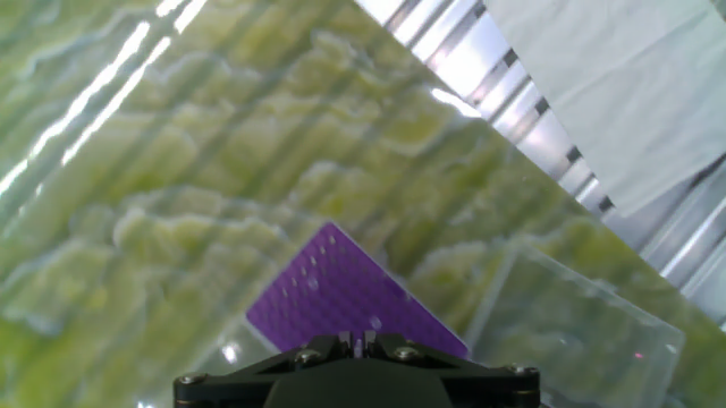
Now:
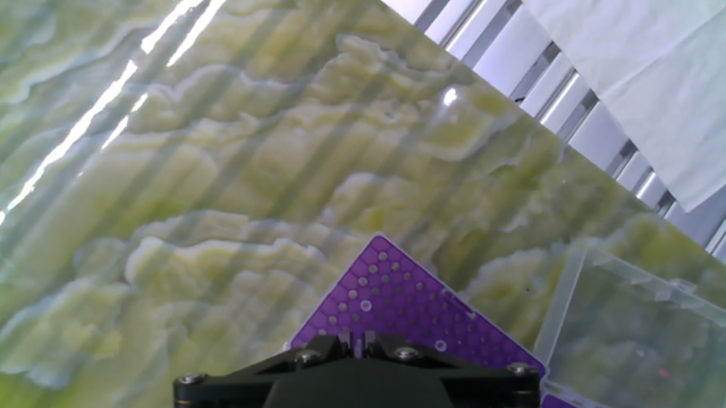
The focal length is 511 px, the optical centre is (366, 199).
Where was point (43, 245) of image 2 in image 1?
[43, 207]
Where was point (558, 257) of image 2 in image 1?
[498, 251]
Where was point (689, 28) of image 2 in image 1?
[646, 43]
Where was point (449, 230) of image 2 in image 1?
[401, 219]
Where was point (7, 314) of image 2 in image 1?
[10, 265]
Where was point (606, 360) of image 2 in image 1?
[533, 345]
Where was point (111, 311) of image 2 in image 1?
[99, 268]
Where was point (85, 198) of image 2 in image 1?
[80, 169]
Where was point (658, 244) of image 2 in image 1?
[592, 244]
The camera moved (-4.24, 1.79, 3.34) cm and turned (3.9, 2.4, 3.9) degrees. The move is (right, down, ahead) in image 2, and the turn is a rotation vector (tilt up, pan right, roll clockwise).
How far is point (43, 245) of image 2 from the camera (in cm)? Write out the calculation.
Same point in image 1: (43, 207)
Lens distortion: small
Without the rotation = (43, 207) rotated by (-3.9, -2.4, -3.9) degrees = (13, 266)
Parallax in x = 13 - 43 = -30 px
Pixels from centre = 13 - 366 = -353 px
Depth = (focal length × move right - pixels from centre × move ahead) / parallax = (511 × (-4.24) - (-353) × 3.34) / (-30) = (-2166.64 - (-1179.02)) / (-30) = -987.62 / (-30) = 32.9 cm
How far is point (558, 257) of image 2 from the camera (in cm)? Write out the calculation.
Same point in image 1: (498, 251)
Lens distortion: small
Without the rotation = (498, 251) rotated by (-3.9, -2.4, -3.9) degrees = (481, 277)
Parallax in x = 481 - 558 = -77 px
Pixels from centre = 481 - 366 = 115 px
Depth = (focal length × move right - pixels from centre × move ahead) / parallax = (511 × (-4.24) - 115 × 3.34) / (-77) = (-2166.64 - 384.1) / (-77) = -2550.74 / (-77) = 33.1 cm
